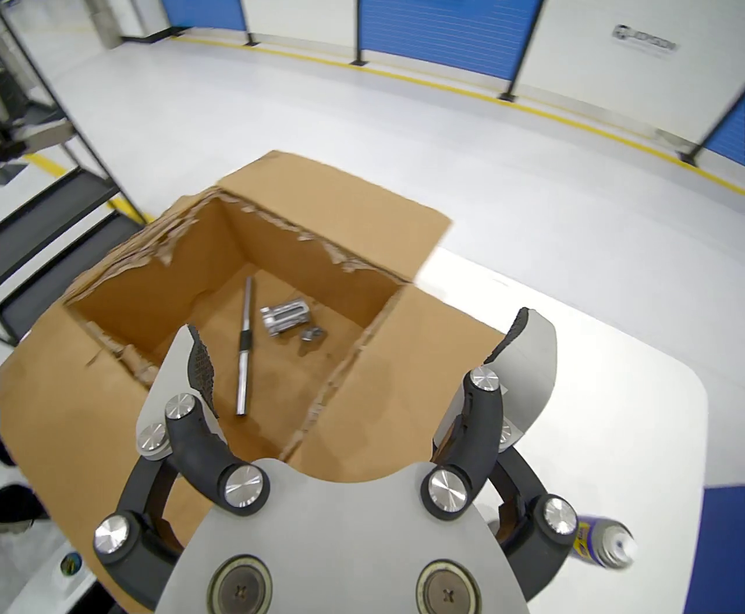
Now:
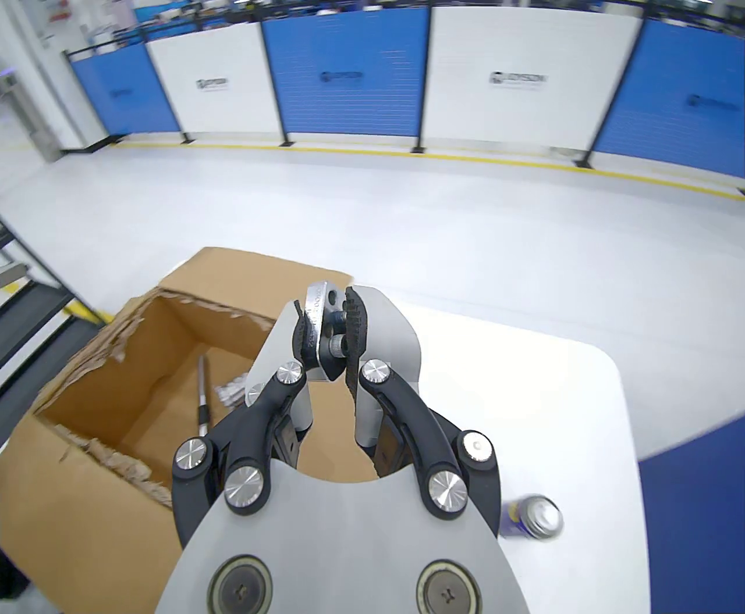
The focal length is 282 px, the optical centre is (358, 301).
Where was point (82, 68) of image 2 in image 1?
out of view
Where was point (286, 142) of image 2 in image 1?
[358, 60]
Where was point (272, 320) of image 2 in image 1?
[349, 252]
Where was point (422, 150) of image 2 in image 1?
[513, 98]
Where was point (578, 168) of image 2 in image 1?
[682, 162]
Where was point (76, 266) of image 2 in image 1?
[128, 159]
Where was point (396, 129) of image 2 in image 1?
[487, 67]
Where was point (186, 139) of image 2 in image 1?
[250, 41]
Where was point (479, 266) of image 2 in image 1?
[544, 245]
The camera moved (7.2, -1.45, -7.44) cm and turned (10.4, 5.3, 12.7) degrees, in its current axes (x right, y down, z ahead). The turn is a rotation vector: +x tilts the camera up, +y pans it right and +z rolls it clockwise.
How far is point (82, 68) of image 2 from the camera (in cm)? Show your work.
Same point in image 1: out of view, so can't triangulate
Estimated depth ≈ 294.0 cm
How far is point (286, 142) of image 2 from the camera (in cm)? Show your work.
Same point in image 1: (358, 60)
Lens distortion: too large to triangulate
Estimated depth ≈ 298.5 cm
